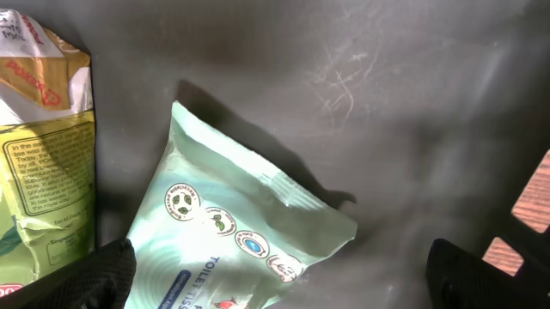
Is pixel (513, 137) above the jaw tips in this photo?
Yes.
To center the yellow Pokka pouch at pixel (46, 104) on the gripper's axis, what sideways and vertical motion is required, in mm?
81 mm to the left and 45 mm up.
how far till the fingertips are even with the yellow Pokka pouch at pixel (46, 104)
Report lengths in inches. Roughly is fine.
1 in.
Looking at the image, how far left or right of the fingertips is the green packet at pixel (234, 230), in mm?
15 mm to the left.
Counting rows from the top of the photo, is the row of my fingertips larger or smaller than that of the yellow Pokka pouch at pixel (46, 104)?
Larger.
